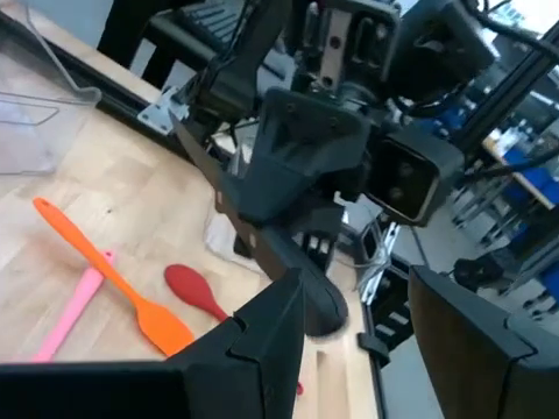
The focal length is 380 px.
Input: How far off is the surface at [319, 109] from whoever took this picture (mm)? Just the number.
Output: 187
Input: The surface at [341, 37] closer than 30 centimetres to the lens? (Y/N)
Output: Y.
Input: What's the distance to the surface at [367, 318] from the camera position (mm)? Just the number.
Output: 582
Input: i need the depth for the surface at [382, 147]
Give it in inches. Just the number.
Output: 9.1
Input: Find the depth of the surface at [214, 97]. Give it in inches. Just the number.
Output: 18.7
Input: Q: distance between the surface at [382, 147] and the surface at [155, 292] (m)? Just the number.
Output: 0.285
